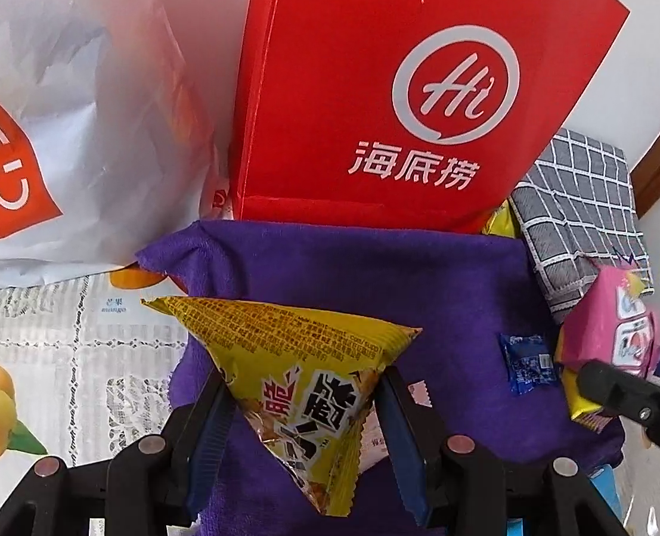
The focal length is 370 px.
Query: Quick sanity check: point column 308, row 9 more than 10 inches out from the camera?
Result: no
Query: Estimate how far from the lens point column 222, row 386 is. A rough figure will do. Write numbers in words.
Result: four inches
Query: Depth order question: does point column 520, row 471 come after point column 560, row 170 going away from the camera?
Result: no
